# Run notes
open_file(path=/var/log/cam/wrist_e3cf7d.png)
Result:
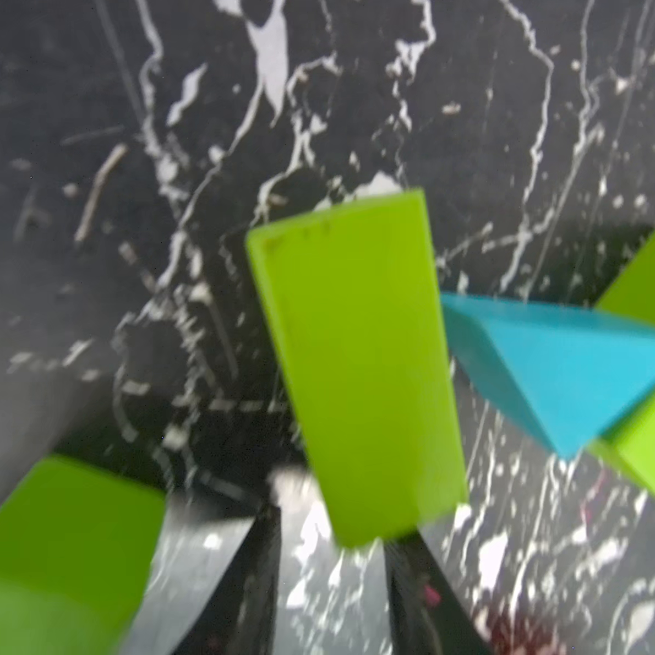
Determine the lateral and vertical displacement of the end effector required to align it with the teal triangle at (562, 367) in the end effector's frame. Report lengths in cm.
4.4 cm to the right, 4.8 cm up
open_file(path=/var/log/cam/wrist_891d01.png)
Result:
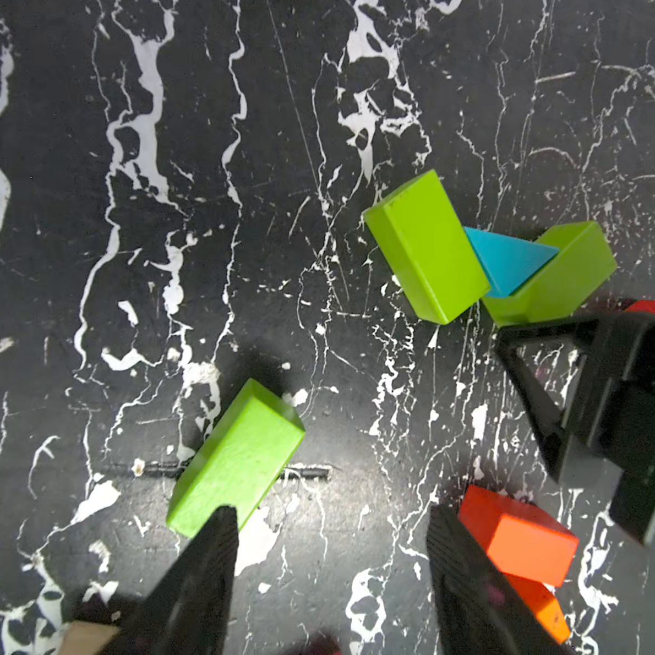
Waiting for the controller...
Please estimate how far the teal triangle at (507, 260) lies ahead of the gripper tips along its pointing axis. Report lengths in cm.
about 10.7 cm
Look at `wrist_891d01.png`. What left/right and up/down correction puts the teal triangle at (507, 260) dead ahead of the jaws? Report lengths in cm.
8.2 cm to the right, 3.1 cm up
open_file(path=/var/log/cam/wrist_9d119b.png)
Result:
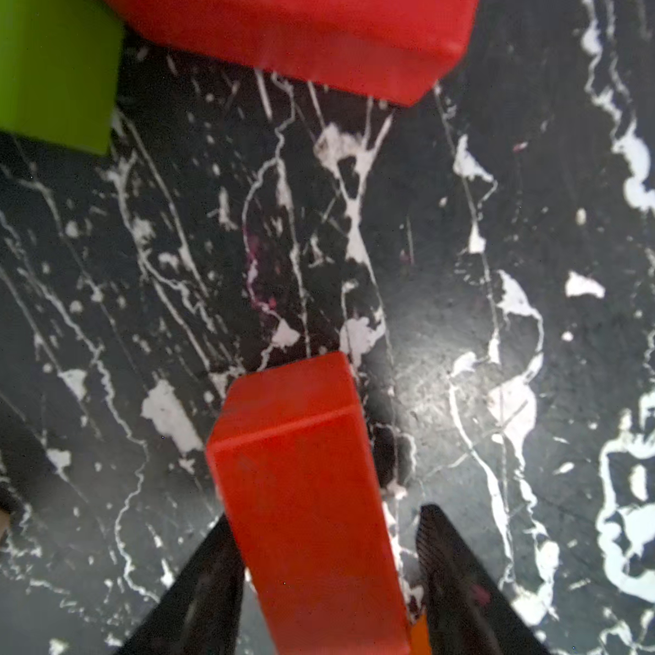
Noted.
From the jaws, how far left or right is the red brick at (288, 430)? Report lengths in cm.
0.9 cm to the left
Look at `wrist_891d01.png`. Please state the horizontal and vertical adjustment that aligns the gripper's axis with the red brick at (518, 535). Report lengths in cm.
9.6 cm to the right, 9.5 cm down
